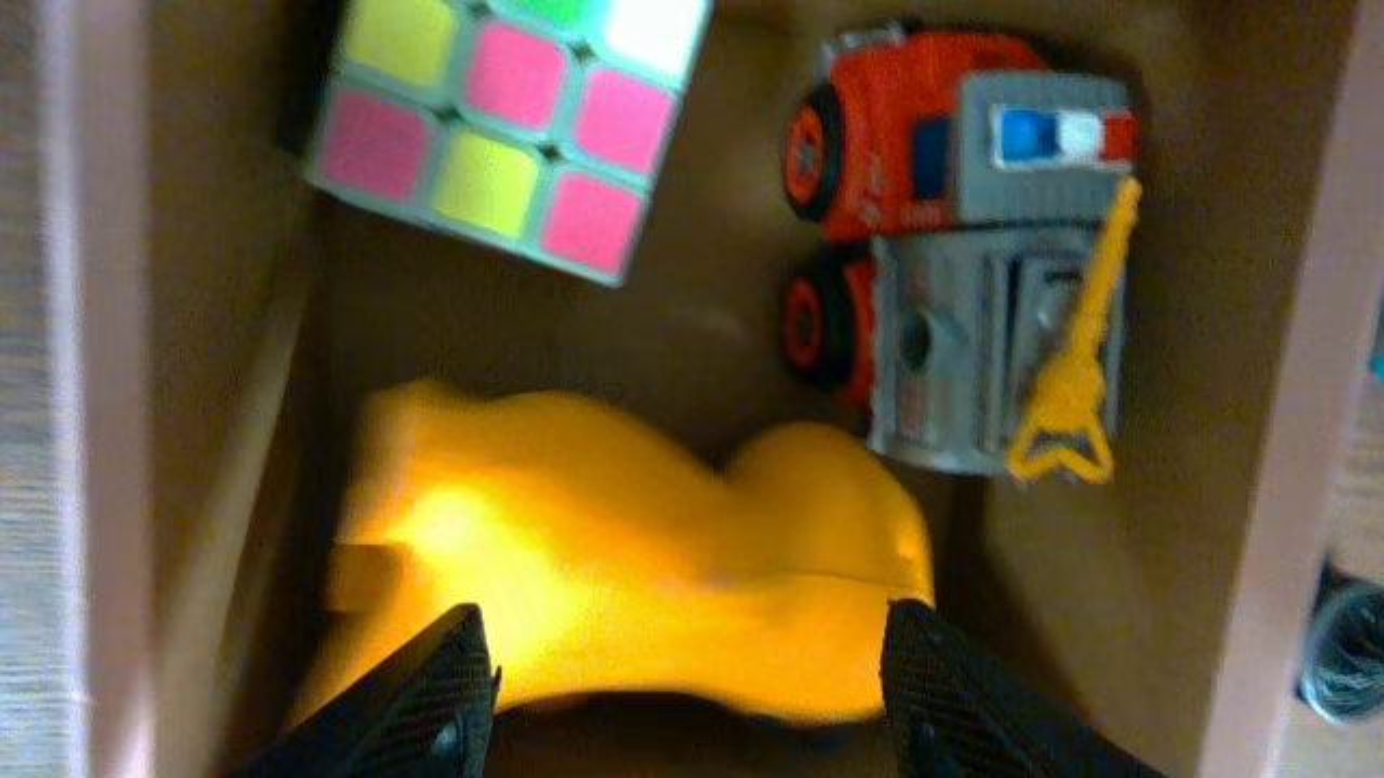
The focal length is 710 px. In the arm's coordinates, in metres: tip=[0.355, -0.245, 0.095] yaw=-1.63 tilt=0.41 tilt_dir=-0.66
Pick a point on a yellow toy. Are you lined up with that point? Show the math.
Yellow toy: pixel (664, 575)
Where the gripper would land: (642, 548)
Error right in the image: about 0.004 m
Error up in the image: about -0.006 m
Image right, in the arm's axes = (cos(yaw), sin(yaw)) = (cos(-1.63), sin(-1.63)) = (-0.059, -0.998)
Image up, in the arm's axes = (-sin(yaw), cos(yaw)) = (0.998, -0.059)
Move = error right * image right + error up * image up = 0.004 * (-0.059, -0.998) + (-0.006) * (0.998, -0.059) = (-0.006, -0.004) m
New position = tip + move = (0.355, -0.245) + (-0.006, -0.004) = (0.349, -0.249) m
Length of the move = sqrt((-0.006)^2 + (-0.004)^2) = 0.007 m
Lined up (within 0.02 m)? 0.007 < 0.02, so yes
